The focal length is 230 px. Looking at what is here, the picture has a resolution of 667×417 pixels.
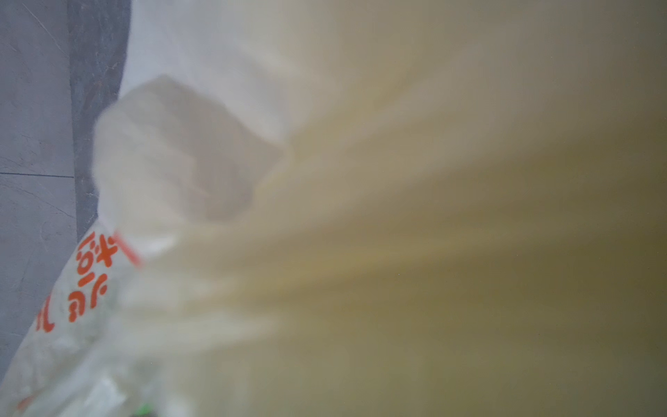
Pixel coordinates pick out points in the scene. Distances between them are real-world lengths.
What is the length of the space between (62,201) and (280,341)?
491 millimetres

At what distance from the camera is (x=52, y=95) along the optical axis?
367 millimetres

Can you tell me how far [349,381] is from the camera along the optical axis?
0.09 metres

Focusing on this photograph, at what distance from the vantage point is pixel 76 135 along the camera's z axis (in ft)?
1.03

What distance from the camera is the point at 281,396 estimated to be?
93 mm

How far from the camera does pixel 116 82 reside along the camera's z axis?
247 millimetres

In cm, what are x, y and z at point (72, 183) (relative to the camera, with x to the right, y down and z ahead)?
(-41.2, -4.0, 38.9)

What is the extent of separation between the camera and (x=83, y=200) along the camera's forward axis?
0.31m

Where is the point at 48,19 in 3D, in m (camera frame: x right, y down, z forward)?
(-0.420, -0.275, 0.361)

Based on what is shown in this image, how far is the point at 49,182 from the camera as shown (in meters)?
0.37

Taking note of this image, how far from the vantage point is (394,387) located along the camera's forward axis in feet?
0.30

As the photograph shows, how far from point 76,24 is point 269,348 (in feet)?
1.46

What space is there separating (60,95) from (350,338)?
1.825 ft

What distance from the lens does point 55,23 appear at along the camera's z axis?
0.37 m

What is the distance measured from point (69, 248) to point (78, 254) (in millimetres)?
419

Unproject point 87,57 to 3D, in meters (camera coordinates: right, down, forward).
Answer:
(-0.281, -0.172, 0.283)

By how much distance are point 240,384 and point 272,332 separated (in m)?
0.02
